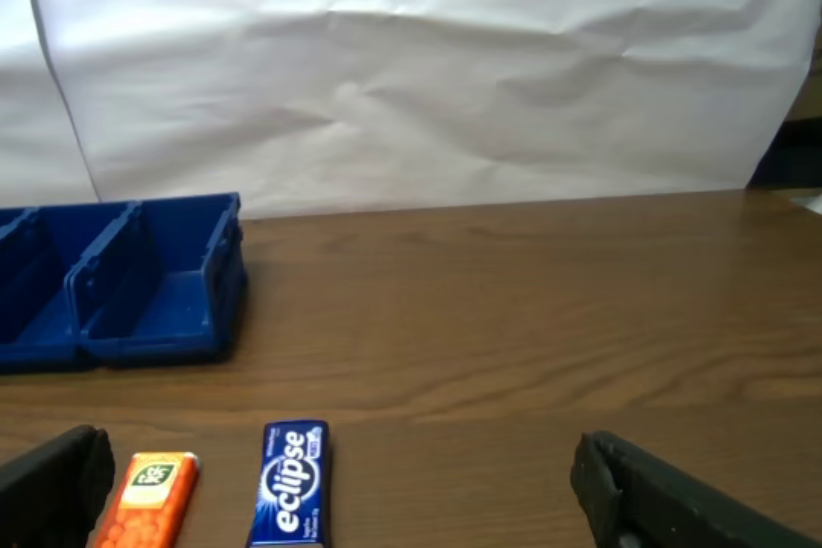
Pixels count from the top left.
Q: To stack the blue pack at (291, 524) on top of the orange pack at (145, 516), which way across the picture must the blue pack at (291, 524) be moved, left or right?
A: Left
Q: A curtain drawn sideways across the camera's view hides the orange pack at (145, 516) sooner than the blue pack at (291, 524). Was it drawn from the left or right?
A: Left
